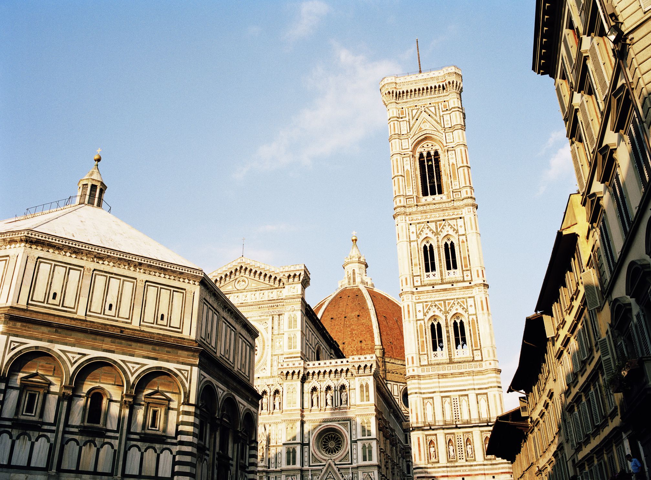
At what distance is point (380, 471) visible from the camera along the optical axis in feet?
159

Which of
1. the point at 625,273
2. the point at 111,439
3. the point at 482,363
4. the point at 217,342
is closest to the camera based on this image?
the point at 625,273

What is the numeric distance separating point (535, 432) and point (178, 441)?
17.6m

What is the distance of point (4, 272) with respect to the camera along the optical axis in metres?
21.6

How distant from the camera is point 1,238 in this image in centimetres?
2198

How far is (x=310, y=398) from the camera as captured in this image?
5122 centimetres

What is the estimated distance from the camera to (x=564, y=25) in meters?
17.9

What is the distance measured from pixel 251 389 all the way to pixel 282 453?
2290 cm

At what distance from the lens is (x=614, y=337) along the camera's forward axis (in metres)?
16.0

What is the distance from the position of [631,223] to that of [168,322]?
16.5 m

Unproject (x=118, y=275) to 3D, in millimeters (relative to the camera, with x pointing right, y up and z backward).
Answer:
(-7811, -1332, -23547)

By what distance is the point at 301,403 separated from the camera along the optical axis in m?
51.0

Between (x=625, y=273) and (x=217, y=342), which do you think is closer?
(x=625, y=273)

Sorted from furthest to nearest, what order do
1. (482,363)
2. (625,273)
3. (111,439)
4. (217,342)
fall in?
(482,363)
(217,342)
(111,439)
(625,273)

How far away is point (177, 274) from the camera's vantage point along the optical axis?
81.3 feet

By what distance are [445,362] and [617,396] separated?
3615cm

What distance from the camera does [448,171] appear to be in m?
59.1

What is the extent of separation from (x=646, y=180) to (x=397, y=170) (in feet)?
156

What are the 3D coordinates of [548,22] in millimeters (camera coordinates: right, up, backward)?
(6672, 6522, -18688)

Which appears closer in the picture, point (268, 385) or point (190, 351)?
point (190, 351)

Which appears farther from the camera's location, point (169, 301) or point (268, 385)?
point (268, 385)

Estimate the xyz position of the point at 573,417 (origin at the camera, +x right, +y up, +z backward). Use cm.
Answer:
(855, -614, -2155)

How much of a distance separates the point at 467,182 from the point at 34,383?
44.9 meters
